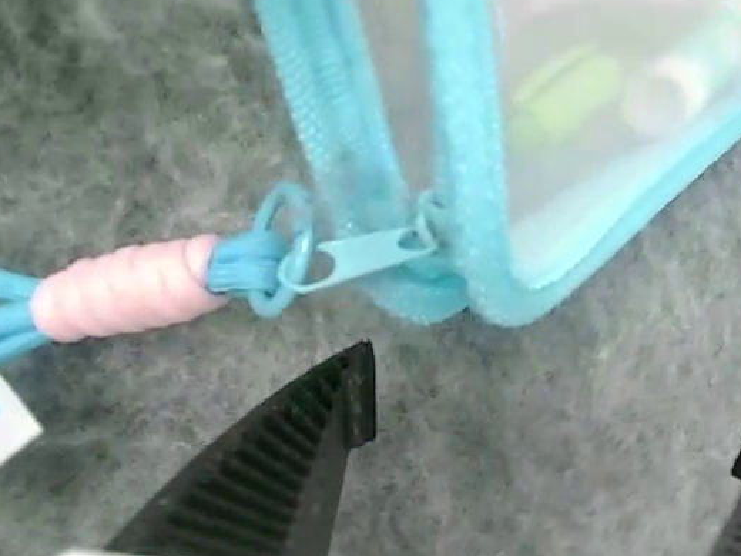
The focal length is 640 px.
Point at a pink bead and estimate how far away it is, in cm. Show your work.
Pixel: (136, 288)
Edge pixels: (120, 248), (133, 331)
Span in the image = sqrt((133 - 120)^2 + (331 - 248)^2) = 84 px
Real span: about 1.5 cm
Distance from the camera = focal length * real span / span in the image = 640 * 1.5 / 84 = 11.4 cm
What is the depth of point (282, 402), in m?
0.108
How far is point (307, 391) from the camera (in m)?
0.112
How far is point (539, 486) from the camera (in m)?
0.189
